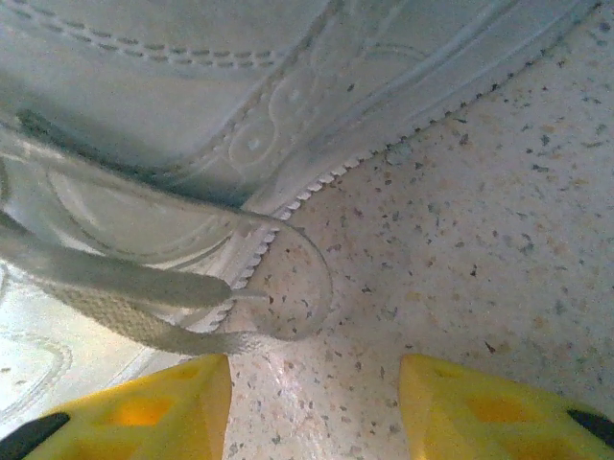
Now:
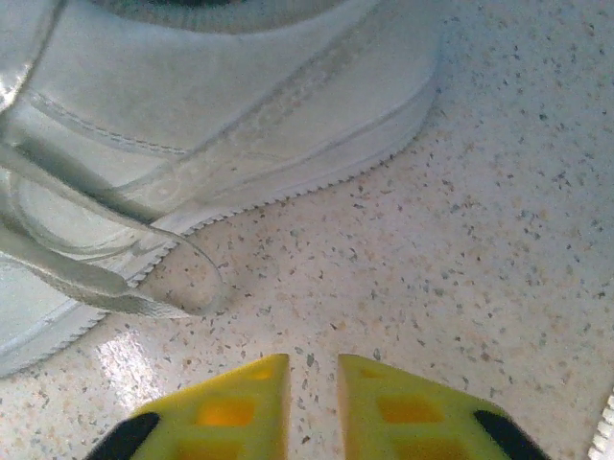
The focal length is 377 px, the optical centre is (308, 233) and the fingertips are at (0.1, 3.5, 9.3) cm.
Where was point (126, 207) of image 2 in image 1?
[205, 182]
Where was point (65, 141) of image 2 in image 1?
[82, 84]
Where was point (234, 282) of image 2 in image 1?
[350, 276]
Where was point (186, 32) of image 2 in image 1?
out of view
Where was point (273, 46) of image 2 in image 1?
out of view
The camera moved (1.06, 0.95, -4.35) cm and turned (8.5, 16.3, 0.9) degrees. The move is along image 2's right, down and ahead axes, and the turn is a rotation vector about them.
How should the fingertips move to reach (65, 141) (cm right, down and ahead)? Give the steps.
Match in image 1: (82, 84)
Lens distortion: small
Corrected for the turn = (82, 84) rotated by (-8.5, -16.3, -0.9) degrees = (-83, 122)
Parallax in x = -83 - 65 = -148 px
Pixels from centre = -83 - 308 = -391 px
Depth = (focal length × move right - pixels from centre × move ahead) / parallax = (377 × 1.06 - (-391) × (-4.35)) / (-148) = (399.62 - 1700.85) / (-148) = -1301.23 / (-148) = 8.8 cm
Right of the camera = (x - centre x) × depth / focal length = (65 - 308) × 8.8 / 377 = -5.7 cm
Down from the camera = (y - centre y) × depth / focal length = (141 - 233) × 8.8 / 377 = -2.1 cm
Offset = (right, down, depth) - fingertips = (-5.7, -2.1, 8.8) - (0.1, 3.5, 9.3) = (-5.8, -5.6, -0.5) cm
Between the fingers? no
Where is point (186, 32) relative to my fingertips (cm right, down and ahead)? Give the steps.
Match in image 1: out of view, so can't triangulate
Estimated depth ≈ 8.5 cm
Right of the camera = (x - centre x) × depth / focal length = (186 - 308) × 8.5 / 377 = -2.8 cm
Down from the camera = (y - centre y) × depth / focal length = (32 - 233) × 8.5 / 377 = -4.5 cm
Offset = (right, down, depth) - fingertips = (-2.8, -4.5, 8.5) - (0.1, 3.5, 9.3) = (-2.9, -8.0, -0.8) cm
Between the fingers? no
